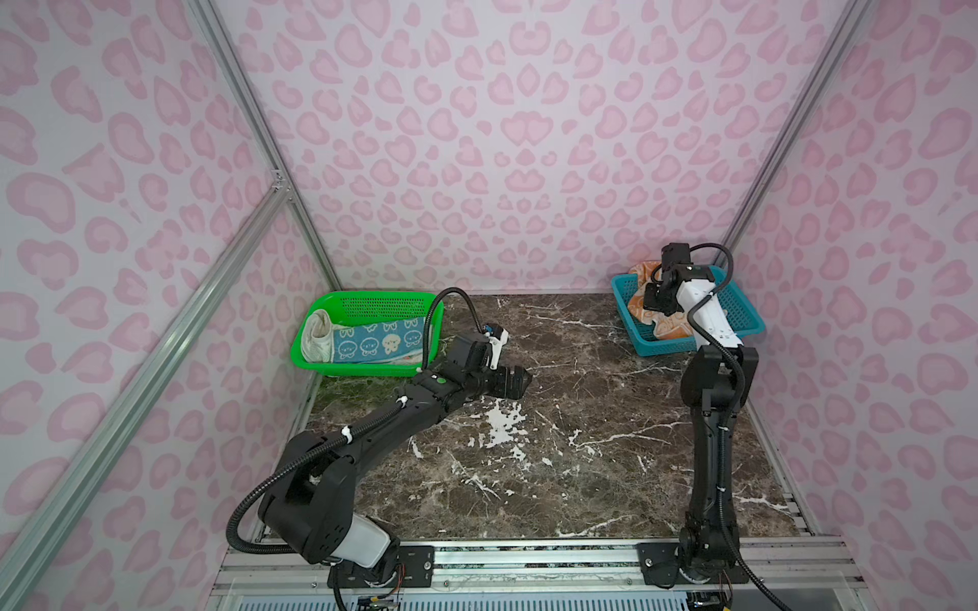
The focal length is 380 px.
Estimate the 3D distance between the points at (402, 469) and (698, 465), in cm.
61.7
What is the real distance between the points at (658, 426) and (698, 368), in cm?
32.7
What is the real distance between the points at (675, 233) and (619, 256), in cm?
16.6
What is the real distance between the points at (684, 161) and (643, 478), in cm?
76.7
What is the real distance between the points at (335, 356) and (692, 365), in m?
0.857
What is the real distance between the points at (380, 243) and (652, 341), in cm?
81.1
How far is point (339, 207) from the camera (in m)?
1.034
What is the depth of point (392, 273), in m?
1.208
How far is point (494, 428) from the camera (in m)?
0.938
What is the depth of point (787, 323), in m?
0.927
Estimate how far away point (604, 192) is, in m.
1.004
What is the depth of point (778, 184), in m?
0.937
